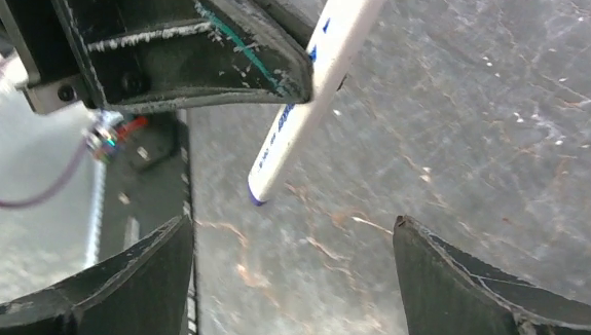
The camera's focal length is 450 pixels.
Give the 3D distance separating point x=149, y=288 and point x=448, y=156. I need it in m.
Approximately 0.276 m

So how far is point x=425, y=304 from point x=90, y=283? I need it in m.
Approximately 0.078 m

Find the distance between point x=149, y=288 and the camera. I need it in m.
Approximately 0.103 m

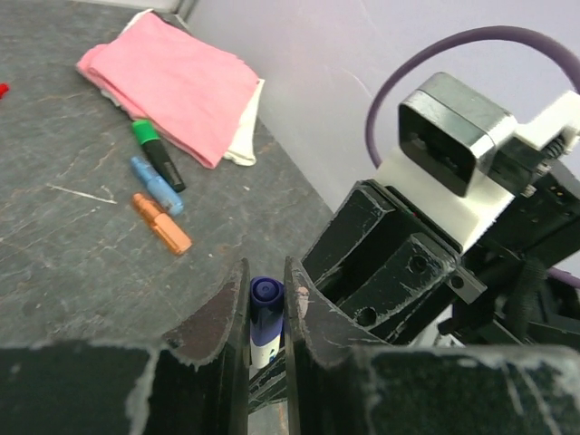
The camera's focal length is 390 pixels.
Give the 3D distance separating point x=217, y=320 and point x=413, y=372. I need it in m.
Approximately 0.061 m

So how far is point x=286, y=75 from point x=488, y=161? I need it in m.
Approximately 0.589 m

Find the distance between point x=286, y=75 and the camera. I need it in m.
Approximately 0.697 m

